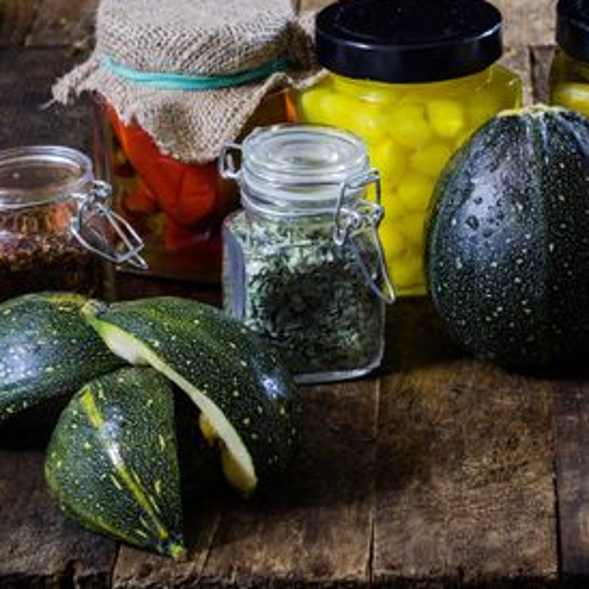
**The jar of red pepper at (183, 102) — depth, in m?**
1.212 metres

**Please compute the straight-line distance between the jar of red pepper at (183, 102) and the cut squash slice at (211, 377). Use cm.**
17.4 centimetres

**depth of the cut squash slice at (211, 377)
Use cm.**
107.2 centimetres

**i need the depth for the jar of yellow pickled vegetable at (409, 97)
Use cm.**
119.3 centimetres

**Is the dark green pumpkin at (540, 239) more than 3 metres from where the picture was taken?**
No

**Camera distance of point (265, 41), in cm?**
121.7 centimetres

